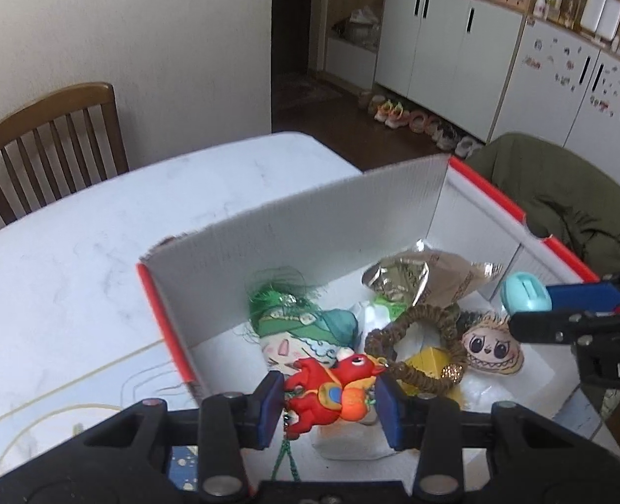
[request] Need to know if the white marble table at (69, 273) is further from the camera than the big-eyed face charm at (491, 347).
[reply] yes
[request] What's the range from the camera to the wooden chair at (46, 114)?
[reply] Somewhere near 0.752 metres.
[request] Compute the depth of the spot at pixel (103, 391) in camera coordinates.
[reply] I'd estimate 0.257 metres.
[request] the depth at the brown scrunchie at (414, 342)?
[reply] About 0.256 metres from the camera.
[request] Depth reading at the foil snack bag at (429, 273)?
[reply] It's 0.271 metres away.
